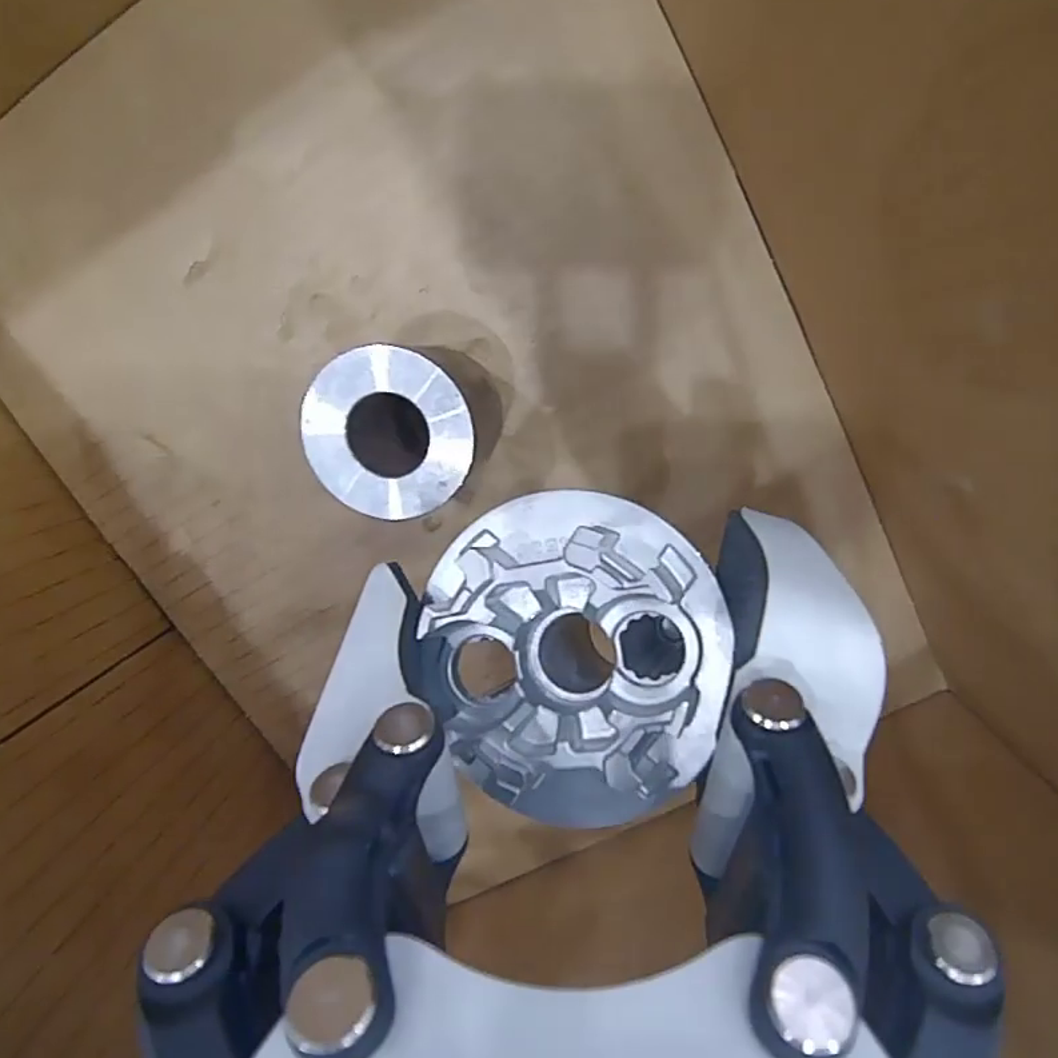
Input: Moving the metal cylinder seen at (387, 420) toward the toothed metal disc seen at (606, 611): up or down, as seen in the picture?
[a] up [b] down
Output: [b] down
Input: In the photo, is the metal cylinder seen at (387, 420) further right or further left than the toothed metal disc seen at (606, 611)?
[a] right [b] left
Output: [b] left
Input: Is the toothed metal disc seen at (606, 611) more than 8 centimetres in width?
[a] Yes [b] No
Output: [b] No
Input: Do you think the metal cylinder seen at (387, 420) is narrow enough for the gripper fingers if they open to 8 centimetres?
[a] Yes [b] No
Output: [a] Yes
